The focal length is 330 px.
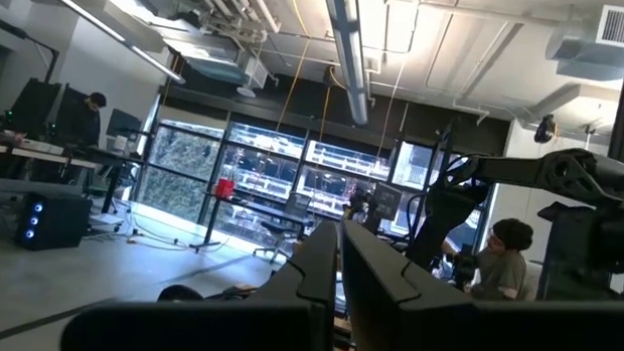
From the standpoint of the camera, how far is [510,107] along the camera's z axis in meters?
4.002

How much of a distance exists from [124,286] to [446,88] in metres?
4.016

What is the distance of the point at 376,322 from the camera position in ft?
0.226

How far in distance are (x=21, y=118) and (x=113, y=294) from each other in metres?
2.081

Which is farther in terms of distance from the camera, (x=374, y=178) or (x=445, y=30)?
(x=374, y=178)

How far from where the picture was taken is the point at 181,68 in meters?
5.317

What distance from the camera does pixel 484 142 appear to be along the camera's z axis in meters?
4.334

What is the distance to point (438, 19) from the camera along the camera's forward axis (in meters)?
2.977

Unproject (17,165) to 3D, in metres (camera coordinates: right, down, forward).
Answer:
(-2.740, -0.093, 3.006)

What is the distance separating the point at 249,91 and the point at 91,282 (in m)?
3.409

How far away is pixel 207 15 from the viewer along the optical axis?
366.1 centimetres

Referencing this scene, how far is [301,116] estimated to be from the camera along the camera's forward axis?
193.24 inches

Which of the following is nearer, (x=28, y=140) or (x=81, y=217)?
(x=28, y=140)

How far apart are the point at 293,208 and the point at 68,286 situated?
9.227ft

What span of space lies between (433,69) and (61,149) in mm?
4023

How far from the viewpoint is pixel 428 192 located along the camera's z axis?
0.625 m

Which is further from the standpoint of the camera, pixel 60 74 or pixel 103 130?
pixel 103 130

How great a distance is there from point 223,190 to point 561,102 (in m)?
4.276

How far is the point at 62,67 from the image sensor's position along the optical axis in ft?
12.813

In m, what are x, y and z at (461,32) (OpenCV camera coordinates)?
(1.406, -1.344, 3.062)

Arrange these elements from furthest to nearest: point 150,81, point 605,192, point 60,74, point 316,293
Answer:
1. point 150,81
2. point 60,74
3. point 605,192
4. point 316,293

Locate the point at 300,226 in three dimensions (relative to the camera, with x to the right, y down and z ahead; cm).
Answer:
(-16.5, 72.9, 462.8)

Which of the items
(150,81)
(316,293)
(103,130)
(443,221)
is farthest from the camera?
(150,81)
